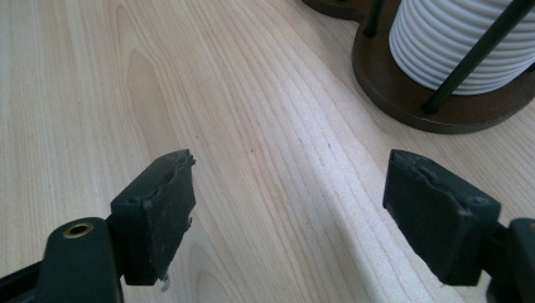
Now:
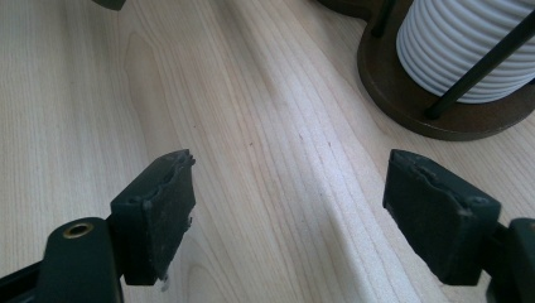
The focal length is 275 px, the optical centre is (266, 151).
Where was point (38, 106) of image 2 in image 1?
[48, 128]
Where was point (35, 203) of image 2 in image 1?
[49, 221]
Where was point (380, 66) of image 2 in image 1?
[374, 65]
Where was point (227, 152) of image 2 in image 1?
[229, 159]
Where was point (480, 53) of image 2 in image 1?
[469, 44]
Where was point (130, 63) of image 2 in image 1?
[132, 81]
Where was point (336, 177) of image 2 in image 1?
[337, 177]
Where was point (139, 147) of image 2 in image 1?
[144, 160]
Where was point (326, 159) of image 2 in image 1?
[326, 161]
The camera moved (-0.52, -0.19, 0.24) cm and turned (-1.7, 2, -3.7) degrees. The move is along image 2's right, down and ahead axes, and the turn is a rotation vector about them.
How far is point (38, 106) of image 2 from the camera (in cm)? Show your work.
Match in image 1: (48, 128)
Lens distortion: small
Corrected for the turn = (48, 128) rotated by (1.7, -2, 3.7) degrees = (33, 104)
Parallax in x = 33 − 38 = -5 px, too small to triangulate
Depth ≈ 18.7 cm
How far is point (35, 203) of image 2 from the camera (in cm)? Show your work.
Match in image 1: (49, 221)
Lens distortion: small
Corrected for the turn = (49, 221) rotated by (1.7, -2, 3.7) degrees = (31, 200)
Parallax in x = 31 − 35 = -4 px, too small to triangulate
Depth ≈ 16.2 cm
